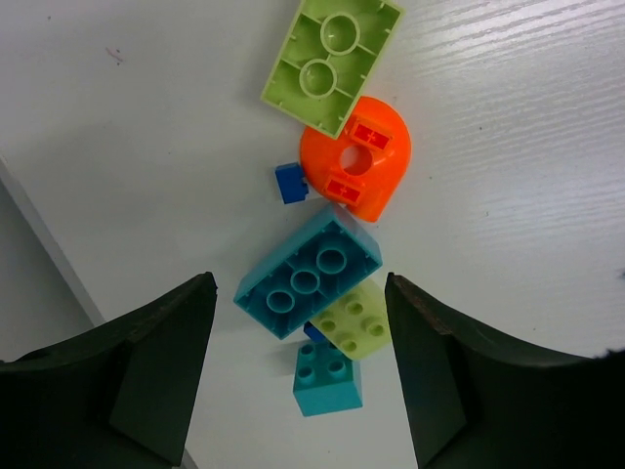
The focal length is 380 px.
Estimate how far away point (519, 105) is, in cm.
15.3
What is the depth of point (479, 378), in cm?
6.7
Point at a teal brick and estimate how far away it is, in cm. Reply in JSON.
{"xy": [307, 286], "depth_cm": 17.1}
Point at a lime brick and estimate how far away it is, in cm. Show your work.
Position in the image: (330, 60)
Opposite edges: (289, 32), (368, 73)
Apparent size = sqrt((368 - 289)^2 + (73 - 32)^2) = 89 px
True size ≈ 3.0 cm
Depth = focal length * true size / apparent size = 380 * 3.0 / 89 = 12.8 cm
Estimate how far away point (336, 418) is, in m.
0.242
